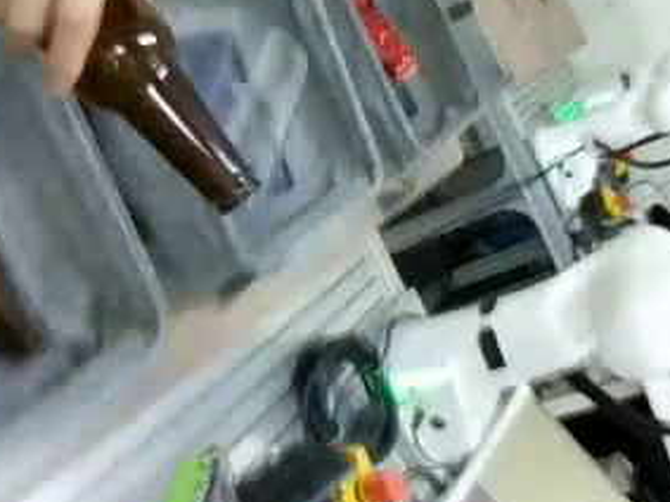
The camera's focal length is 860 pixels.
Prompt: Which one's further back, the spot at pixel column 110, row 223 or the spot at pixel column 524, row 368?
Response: spot at pixel column 524, row 368

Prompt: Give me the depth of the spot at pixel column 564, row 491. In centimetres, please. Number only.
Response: 124.0

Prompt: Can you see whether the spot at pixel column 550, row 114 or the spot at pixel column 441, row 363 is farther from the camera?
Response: spot at pixel column 550, row 114

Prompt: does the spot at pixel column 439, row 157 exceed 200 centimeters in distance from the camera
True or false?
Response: False

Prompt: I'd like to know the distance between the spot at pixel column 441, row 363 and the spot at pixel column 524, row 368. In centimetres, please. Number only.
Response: 10.2

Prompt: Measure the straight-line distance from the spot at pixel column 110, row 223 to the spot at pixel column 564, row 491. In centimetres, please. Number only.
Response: 96.3

